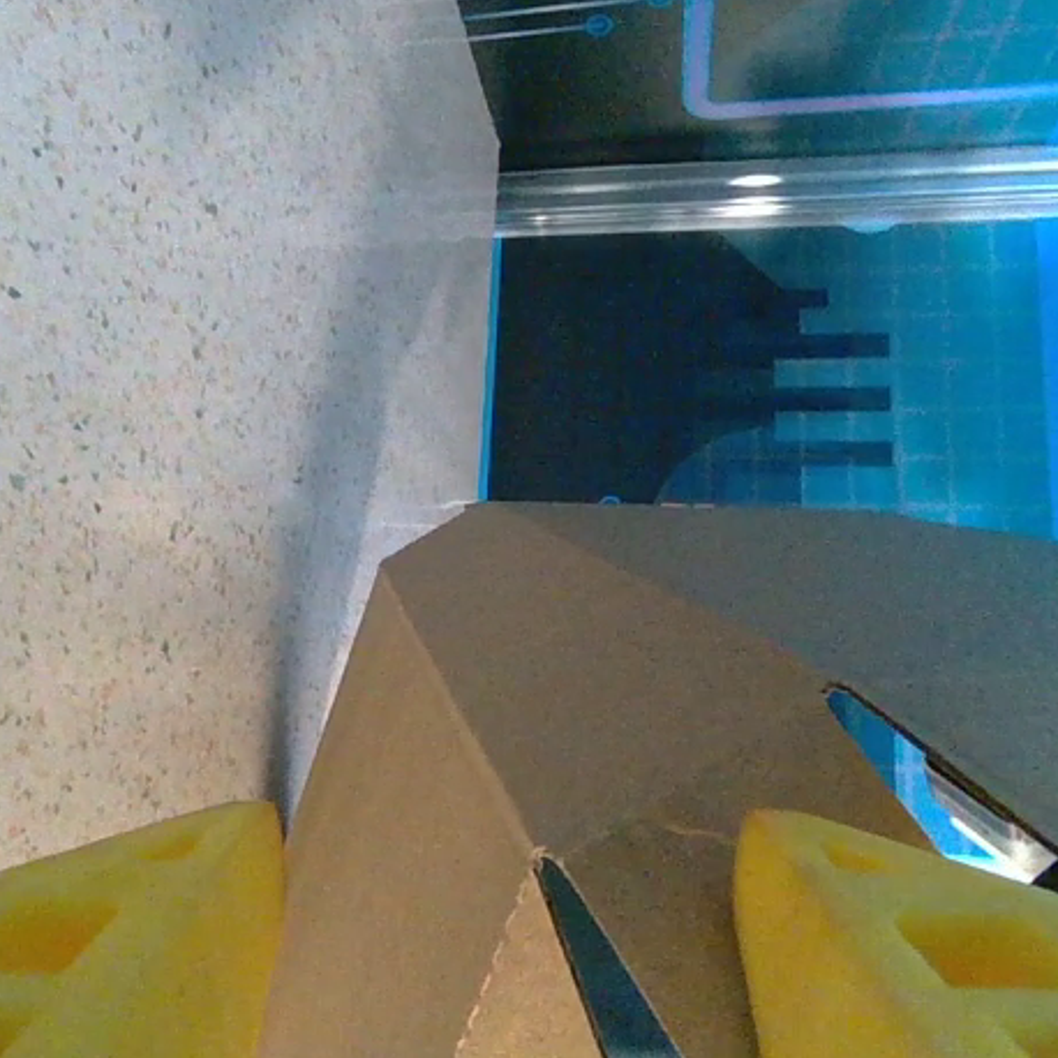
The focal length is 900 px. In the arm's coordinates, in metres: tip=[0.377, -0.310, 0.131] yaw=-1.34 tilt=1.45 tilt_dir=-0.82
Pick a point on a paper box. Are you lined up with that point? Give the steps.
Paper box: pixel (590, 668)
Going straight down, the gripper lands: left of the image
Error right in the image ≈ 0.058 m
Error up in the image ≈ 0.013 m
Image right, in the arm's axes = (cos(yaw), sin(yaw)) = (cos(-1.34), sin(-1.34)) = (0.229, -0.973)
Image up, in the arm's axes = (-sin(yaw), cos(yaw)) = (0.973, 0.229)
Move = error right * image right + error up * image up = 0.058 * (0.229, -0.973) + 0.013 * (0.973, 0.229) = (0.026, -0.053) m
Target = tip + move = (0.377, -0.310) + (0.026, -0.053) = (0.403, -0.363) m
Distance to move = sqrt(0.026^2 + (-0.053)^2) = 0.059 m
Lined up (within 0.02 m)? 0.059 >= 0.02, so no
